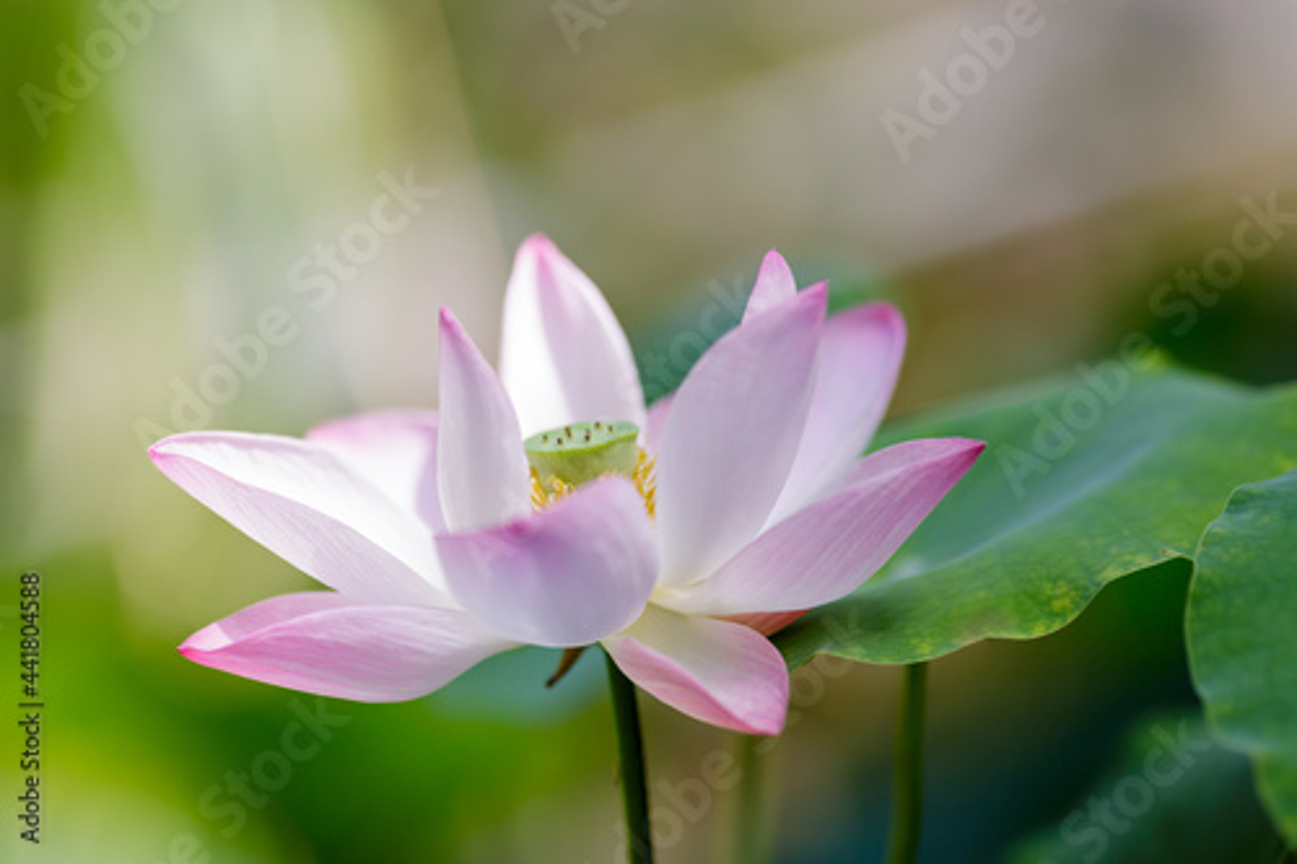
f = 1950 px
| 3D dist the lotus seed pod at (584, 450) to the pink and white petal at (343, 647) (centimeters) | 10.2 |
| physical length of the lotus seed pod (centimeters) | 3.0 |
